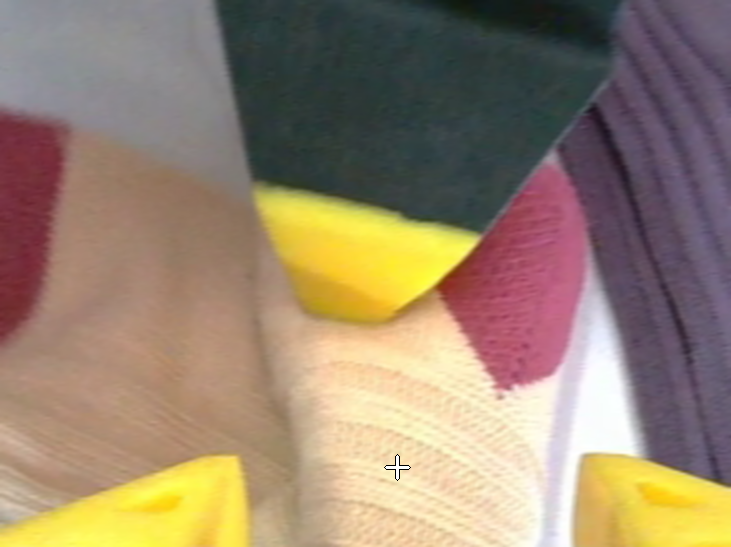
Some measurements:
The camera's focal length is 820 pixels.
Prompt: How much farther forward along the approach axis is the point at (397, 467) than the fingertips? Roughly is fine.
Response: 24 millimetres

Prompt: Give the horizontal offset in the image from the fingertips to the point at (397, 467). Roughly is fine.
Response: left by 2 millimetres

